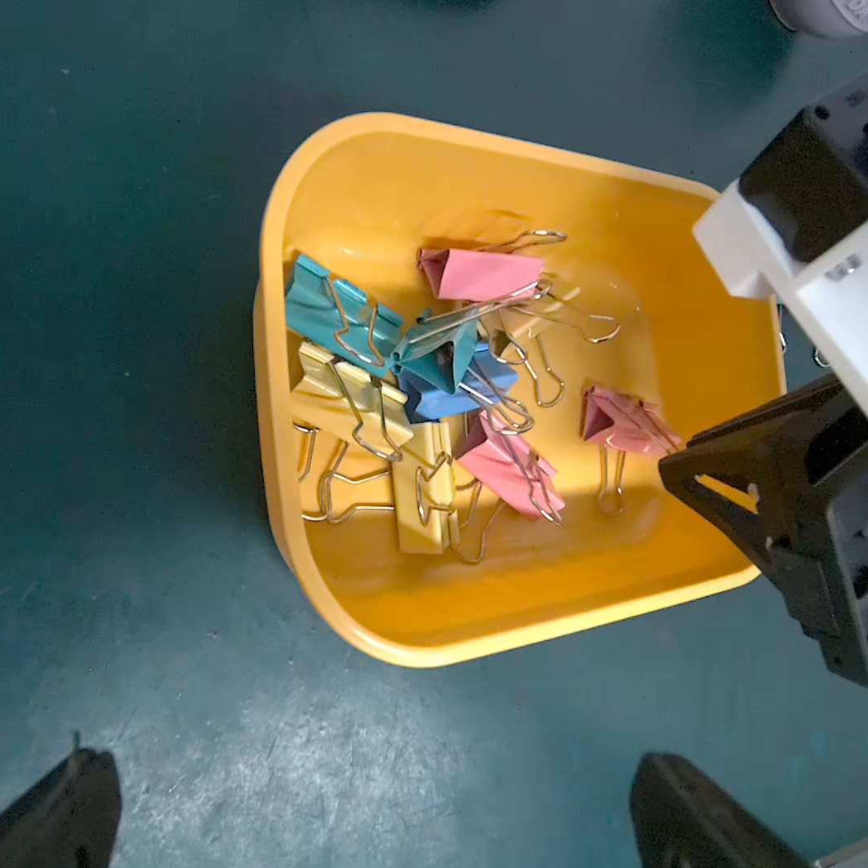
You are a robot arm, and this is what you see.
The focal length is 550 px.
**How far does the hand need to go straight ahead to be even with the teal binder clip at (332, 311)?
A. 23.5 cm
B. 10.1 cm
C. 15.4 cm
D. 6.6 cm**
C

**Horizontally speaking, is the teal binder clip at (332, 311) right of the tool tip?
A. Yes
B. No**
B

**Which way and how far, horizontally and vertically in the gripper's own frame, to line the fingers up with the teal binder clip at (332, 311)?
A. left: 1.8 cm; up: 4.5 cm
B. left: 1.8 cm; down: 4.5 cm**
A

